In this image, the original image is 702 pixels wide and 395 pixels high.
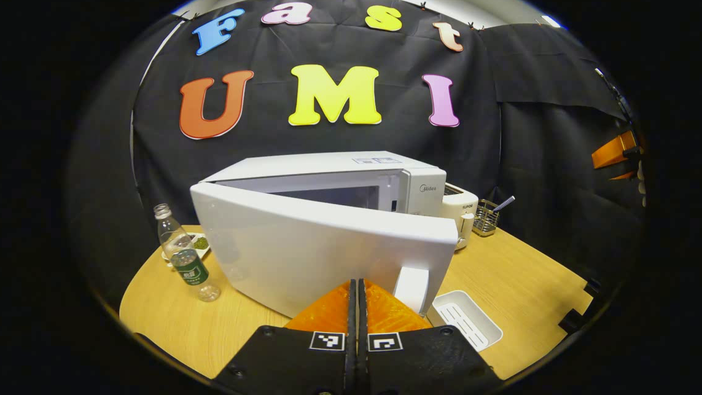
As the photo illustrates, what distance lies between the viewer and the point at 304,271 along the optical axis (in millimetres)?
174

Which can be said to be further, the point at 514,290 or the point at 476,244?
the point at 476,244

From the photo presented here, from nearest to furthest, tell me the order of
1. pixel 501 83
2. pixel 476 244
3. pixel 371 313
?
pixel 371 313
pixel 476 244
pixel 501 83

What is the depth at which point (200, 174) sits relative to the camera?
0.560m

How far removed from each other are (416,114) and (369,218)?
0.745 meters

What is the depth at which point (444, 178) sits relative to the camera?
0.979ft

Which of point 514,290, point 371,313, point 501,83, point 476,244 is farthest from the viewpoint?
point 501,83

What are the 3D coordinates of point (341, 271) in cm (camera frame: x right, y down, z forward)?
(-0.9, 7.2, 15.6)

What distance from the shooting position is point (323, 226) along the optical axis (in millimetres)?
143

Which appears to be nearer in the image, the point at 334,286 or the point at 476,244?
the point at 334,286

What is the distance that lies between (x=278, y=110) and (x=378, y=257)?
2.226 ft

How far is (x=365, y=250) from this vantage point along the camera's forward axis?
0.458ft

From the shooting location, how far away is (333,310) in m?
0.100

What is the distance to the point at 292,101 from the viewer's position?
0.613 m

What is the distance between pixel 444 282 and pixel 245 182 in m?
0.423

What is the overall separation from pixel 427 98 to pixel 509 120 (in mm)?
465

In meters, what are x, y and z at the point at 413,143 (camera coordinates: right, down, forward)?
(0.250, -0.251, 0.743)

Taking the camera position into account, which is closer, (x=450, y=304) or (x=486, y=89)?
(x=450, y=304)

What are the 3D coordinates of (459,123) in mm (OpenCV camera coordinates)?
(489, -389, 740)

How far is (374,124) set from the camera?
2.315 feet

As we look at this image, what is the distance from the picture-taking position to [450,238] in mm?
118

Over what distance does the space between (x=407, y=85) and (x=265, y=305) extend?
3.096ft

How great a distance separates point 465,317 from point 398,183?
0.298 metres
